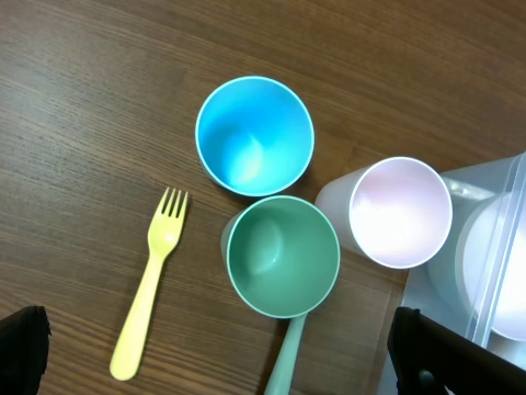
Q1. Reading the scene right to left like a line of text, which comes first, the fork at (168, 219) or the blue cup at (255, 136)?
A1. the blue cup

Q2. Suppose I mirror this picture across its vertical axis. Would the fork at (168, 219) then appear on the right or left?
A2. right

